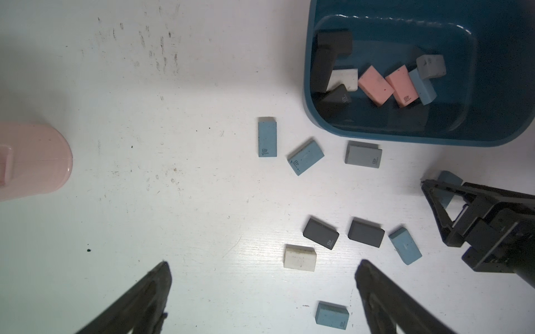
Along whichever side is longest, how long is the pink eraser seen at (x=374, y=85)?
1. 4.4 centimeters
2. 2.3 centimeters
1.

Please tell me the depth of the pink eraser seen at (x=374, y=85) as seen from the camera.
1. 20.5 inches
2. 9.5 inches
2.

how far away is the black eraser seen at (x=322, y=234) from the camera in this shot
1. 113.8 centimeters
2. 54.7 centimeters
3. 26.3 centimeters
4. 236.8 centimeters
3.

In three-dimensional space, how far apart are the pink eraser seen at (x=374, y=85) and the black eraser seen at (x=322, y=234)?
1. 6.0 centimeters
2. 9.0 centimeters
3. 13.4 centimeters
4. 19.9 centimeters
4.

